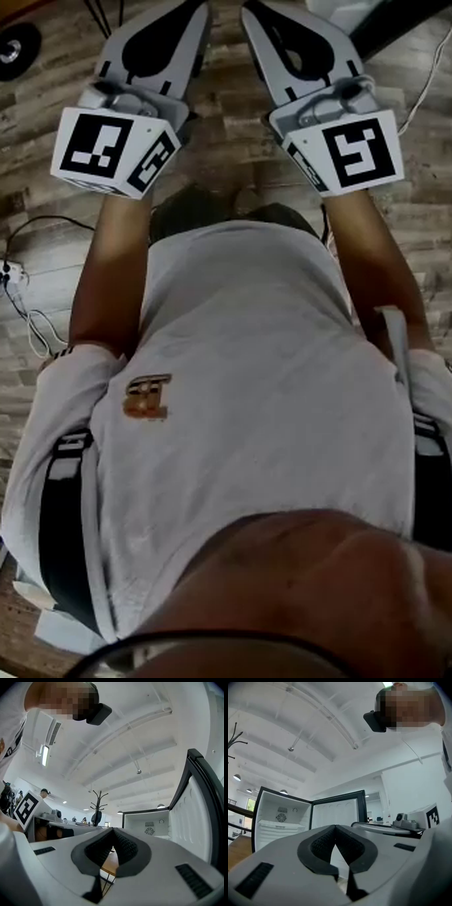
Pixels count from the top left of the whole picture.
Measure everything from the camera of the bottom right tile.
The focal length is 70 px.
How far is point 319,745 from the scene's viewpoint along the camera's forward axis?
251.2 centimetres

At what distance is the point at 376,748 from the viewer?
222.8 cm

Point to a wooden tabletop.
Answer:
(234,853)

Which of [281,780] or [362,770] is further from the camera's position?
[281,780]

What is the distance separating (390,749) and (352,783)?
6.832ft

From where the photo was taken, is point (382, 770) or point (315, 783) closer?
point (382, 770)

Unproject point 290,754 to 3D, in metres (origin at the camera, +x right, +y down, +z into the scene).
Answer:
(-2.481, -2.031, 2.517)

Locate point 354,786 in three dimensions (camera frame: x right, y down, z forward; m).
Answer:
(0.698, -0.363, 3.107)

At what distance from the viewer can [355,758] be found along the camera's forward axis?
8.846 feet

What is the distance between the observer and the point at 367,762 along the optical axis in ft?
7.704

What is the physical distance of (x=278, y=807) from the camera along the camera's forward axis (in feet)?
1.733

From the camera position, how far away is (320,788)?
11.549ft

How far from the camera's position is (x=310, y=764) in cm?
338.5

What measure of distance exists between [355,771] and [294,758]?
321.6 cm

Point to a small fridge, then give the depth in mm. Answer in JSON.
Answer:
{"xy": [279, 819], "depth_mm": 523}

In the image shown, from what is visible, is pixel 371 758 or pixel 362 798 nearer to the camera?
pixel 362 798

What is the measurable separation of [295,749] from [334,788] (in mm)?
2727

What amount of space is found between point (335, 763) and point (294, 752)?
216.2 cm

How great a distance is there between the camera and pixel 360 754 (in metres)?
2.581
